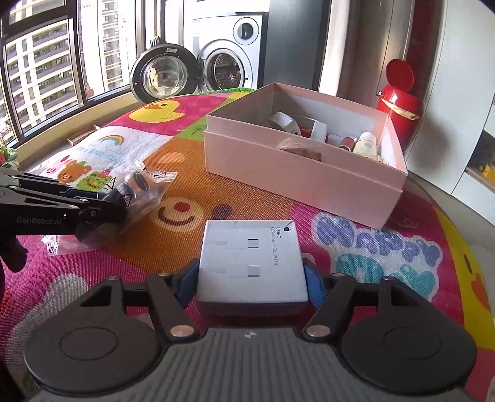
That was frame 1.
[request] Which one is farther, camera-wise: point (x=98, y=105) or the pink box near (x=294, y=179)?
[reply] Point (x=98, y=105) is the more distant one.
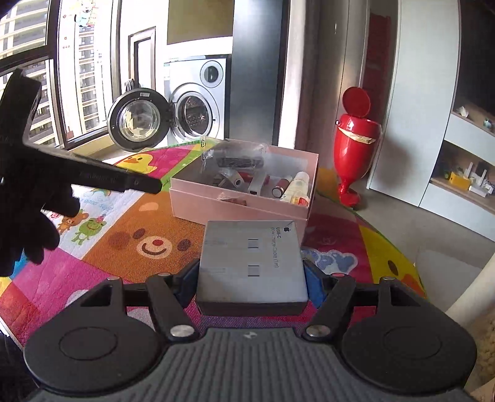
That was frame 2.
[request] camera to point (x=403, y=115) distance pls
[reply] The camera is 1.200 metres from point (x=403, y=115).
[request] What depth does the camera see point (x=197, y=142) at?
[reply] I'd say 0.604 metres.
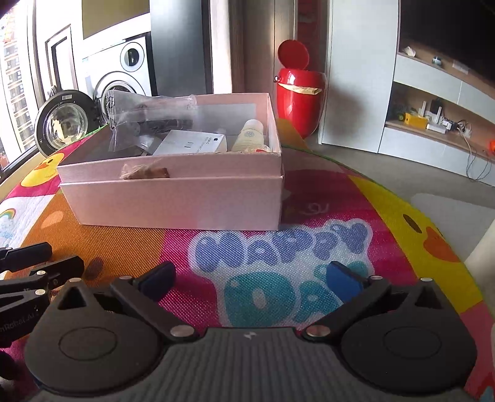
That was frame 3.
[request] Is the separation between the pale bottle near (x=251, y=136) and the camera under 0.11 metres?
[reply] no
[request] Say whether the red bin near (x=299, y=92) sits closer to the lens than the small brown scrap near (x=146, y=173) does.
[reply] no
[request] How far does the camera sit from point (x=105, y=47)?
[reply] Maybe 0.956 metres.
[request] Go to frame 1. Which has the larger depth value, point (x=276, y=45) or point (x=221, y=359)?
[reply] Point (x=276, y=45) is the more distant one.
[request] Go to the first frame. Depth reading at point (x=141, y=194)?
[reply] 0.189 metres.
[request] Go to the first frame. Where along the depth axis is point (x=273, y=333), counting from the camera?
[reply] Maybe 0.056 metres.
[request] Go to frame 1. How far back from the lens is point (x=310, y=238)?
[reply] Somewhere near 0.196 metres.
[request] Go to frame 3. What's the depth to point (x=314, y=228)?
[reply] The depth is 0.185 metres.
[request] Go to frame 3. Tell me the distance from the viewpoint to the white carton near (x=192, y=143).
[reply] Close to 0.228 metres.
